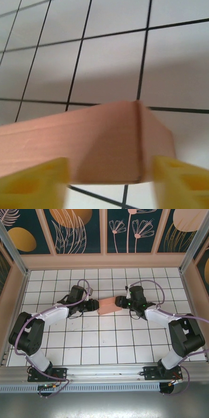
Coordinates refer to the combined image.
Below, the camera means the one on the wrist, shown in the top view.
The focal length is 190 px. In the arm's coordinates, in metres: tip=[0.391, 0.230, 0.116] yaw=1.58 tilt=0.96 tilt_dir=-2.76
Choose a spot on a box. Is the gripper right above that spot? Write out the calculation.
Box: at (72, 143)
Spot straight below the gripper: (110, 166)
Error right in the image ≈ -0.023 m
Error up in the image ≈ 0.013 m
Image right, in the arm's axes = (cos(yaw), sin(yaw)) = (cos(1.58), sin(1.58)) = (-0.009, 1.000)
Image up, in the arm's axes = (-sin(yaw), cos(yaw)) = (-1.000, -0.009)
Move = error right × image right + error up × image up = -0.023 × (-0.009, 1.000) + 0.013 × (-1.000, -0.009) = (-0.013, -0.023) m
Goal = tip + move = (0.391, 0.230) + (-0.013, -0.023) = (0.378, 0.207) m
Distance to move = √((-0.013)² + (-0.023)²) = 0.026 m
Lined up (within 0.02 m)? 0.026 ≥ 0.02, so no
